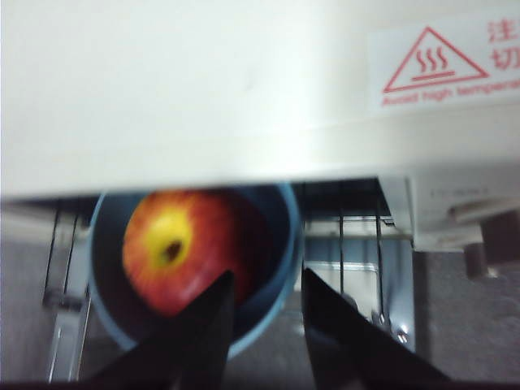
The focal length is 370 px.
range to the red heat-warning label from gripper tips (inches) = 3.2
